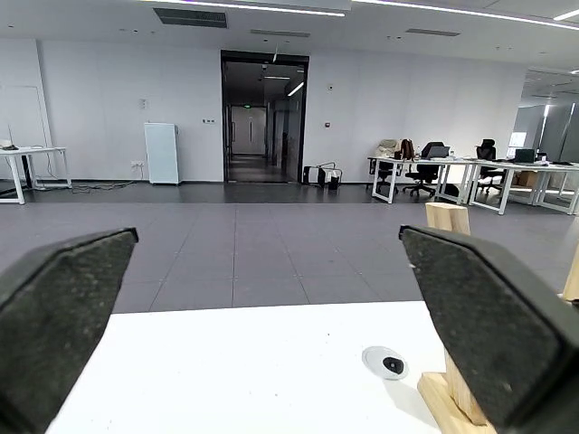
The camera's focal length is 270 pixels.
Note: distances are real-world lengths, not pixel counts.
distance from pixel x=480, y=247 to pixel x=325, y=338 is roughly 16 in
Looking at pixel x=415, y=391 and pixel x=480, y=247, the camera sits closer to pixel x=480, y=247.
Measured from the camera, pixel x=194, y=318 is 18 in away.
The direct distance between pixel x=281, y=356 and pixel x=336, y=387 works out to 3 in.
Between pixel x=325, y=338 and pixel x=336, y=387, the one lying at greater depth is pixel x=325, y=338.
From the lens, pixel x=281, y=356 is about 15 in away.
Pixel x=194, y=318 lies at a distance from pixel x=415, y=391 of about 13 in.
